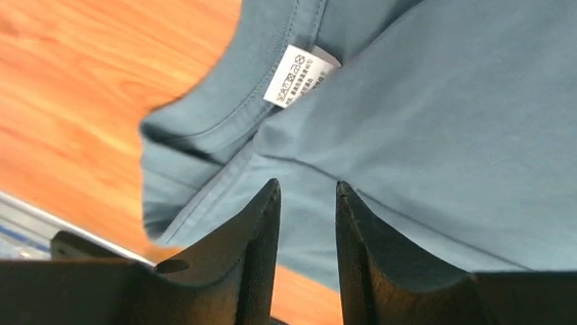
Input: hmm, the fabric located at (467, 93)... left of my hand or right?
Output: right
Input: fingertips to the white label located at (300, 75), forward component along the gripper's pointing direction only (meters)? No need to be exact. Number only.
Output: 0.03
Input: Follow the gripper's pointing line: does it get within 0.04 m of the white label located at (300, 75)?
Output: Yes
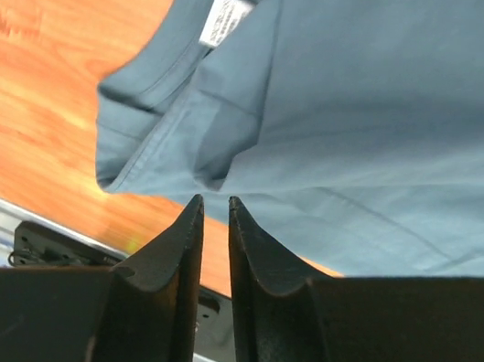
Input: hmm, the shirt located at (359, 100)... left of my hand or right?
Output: right
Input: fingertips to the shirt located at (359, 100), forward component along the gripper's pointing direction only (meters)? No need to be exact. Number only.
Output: 0.06
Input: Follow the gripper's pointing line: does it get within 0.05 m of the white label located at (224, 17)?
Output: Yes
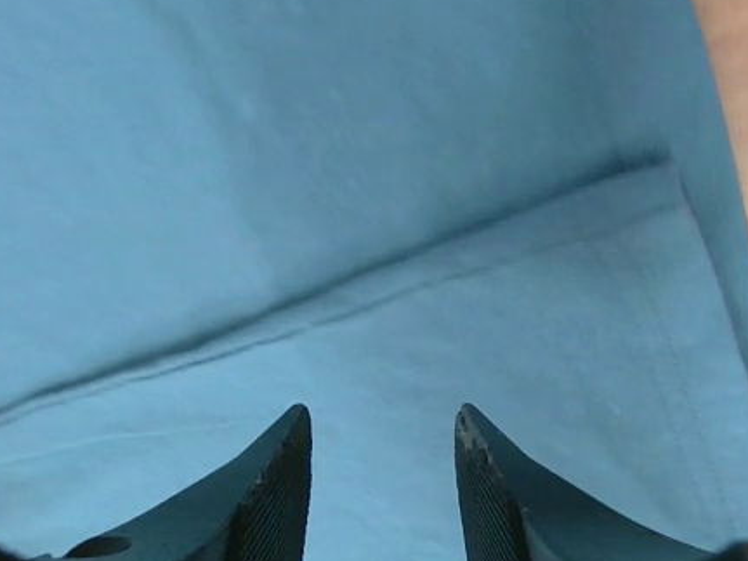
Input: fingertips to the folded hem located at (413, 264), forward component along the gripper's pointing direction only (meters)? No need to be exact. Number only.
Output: 0.05
